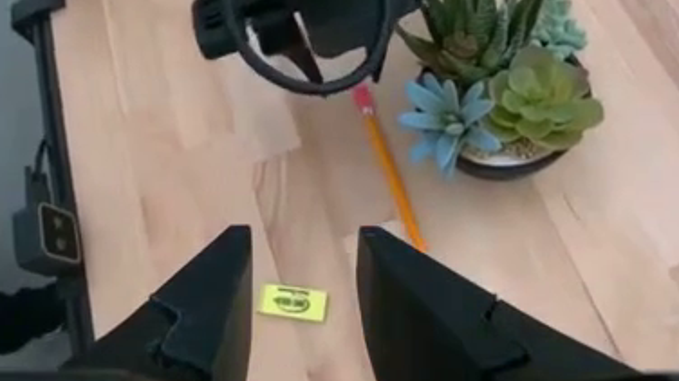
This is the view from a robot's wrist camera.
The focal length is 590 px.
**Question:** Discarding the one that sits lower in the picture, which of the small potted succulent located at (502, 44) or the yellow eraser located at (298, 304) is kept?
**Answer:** The small potted succulent

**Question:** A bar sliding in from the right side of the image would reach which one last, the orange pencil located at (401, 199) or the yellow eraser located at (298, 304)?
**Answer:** The yellow eraser

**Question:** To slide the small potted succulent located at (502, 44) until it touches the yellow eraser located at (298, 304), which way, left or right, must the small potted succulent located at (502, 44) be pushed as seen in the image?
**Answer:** Left

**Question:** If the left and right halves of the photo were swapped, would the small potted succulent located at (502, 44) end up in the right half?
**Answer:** No

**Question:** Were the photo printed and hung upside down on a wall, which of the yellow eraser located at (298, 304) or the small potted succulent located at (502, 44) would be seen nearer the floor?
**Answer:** The small potted succulent

